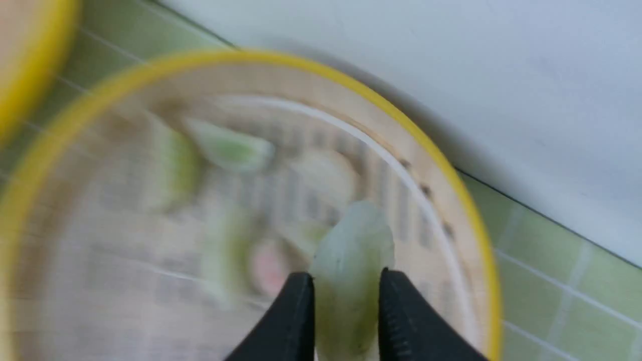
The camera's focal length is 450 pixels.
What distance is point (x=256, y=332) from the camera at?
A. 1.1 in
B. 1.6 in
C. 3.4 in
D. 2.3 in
C.
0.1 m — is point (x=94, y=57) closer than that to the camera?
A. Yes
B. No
B.
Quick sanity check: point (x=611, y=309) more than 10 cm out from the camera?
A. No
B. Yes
B.
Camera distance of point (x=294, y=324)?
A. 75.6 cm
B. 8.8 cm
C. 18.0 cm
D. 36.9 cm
B.
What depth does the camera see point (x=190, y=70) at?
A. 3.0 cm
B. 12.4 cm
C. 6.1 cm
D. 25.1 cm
D.
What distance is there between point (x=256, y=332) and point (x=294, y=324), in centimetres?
0.7 cm.
